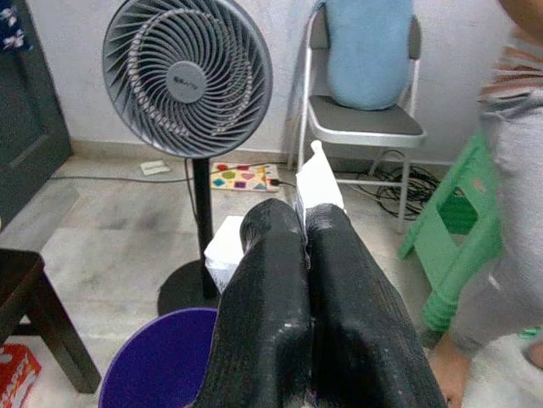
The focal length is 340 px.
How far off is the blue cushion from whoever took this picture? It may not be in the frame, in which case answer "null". 1.123 m
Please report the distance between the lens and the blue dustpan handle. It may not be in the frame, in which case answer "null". null
